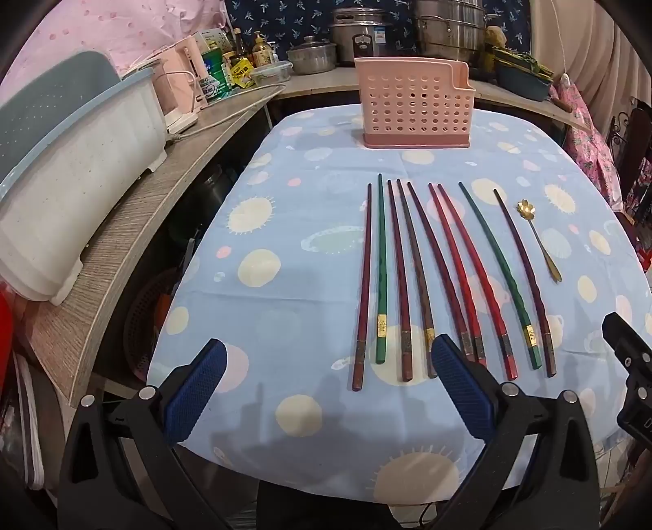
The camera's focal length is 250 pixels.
What distance separates the point at (x=302, y=452) from the camera? Roughly is fine.
=> 144 millimeters.
What distance separates the pink holder @ (x=414, y=104) from the camera? Roughly is fine.
=> 299 millimeters.
What distance separates the point at (x=112, y=265) from the camera? Roughly is fine.
=> 208 millimeters.
What distance separates the blue tablecloth @ (x=285, y=228) from the camera? Roughly is fine.
=> 282 millimeters.
What distance separates the chopsticks @ (x=421, y=279) from the camera? Roughly is fine.
=> 212 millimeters.
